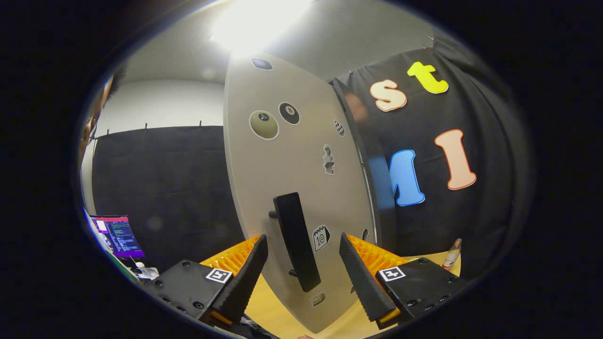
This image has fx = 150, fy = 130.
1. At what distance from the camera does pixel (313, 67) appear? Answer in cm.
125.5cm.
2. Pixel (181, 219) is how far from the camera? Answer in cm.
72.8cm.
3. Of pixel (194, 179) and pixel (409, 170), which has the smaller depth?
Pixel (409, 170).
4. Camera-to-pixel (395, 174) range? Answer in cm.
67.2cm.
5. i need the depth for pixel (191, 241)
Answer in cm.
72.6cm.
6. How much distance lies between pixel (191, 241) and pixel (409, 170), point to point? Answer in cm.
137.4cm.
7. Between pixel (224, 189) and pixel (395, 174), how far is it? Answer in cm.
108.6cm.
